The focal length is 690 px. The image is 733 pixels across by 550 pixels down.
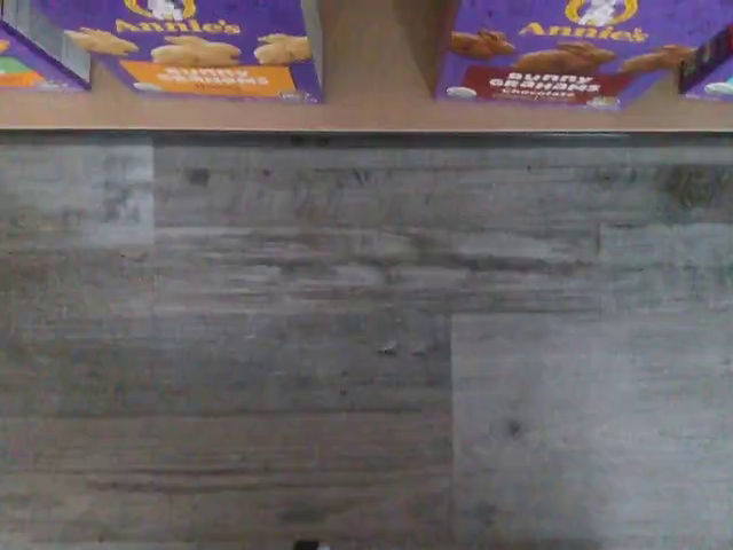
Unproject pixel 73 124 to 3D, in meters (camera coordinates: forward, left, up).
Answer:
(0.511, 0.222, 0.120)

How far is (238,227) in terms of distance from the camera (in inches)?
22.80

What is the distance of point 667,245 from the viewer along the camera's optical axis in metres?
0.581

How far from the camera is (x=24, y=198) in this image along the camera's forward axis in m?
0.579

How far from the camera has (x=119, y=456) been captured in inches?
22.56

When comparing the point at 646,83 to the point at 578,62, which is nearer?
the point at 578,62

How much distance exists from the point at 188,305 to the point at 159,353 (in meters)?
0.046

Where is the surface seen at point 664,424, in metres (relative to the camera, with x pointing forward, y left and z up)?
(0.576, -0.239, -0.113)

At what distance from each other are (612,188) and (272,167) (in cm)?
28.6

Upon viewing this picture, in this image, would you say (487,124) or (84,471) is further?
(84,471)

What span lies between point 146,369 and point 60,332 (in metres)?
0.077

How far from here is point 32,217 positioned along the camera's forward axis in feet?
1.898

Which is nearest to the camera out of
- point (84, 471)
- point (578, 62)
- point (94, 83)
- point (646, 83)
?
point (578, 62)

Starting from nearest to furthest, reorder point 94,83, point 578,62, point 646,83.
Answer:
point 578,62, point 646,83, point 94,83

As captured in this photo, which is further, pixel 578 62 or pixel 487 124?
pixel 487 124

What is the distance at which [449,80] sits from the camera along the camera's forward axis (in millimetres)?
465

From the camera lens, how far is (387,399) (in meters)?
0.575

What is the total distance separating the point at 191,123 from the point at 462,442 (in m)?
0.331

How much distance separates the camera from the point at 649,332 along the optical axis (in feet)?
1.897

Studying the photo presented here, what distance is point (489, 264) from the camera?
579 millimetres

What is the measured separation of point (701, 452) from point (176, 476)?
434mm

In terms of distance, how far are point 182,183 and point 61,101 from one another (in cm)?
11.0

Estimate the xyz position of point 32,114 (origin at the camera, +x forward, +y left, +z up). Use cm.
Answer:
(51.0, 25.2, 12.7)
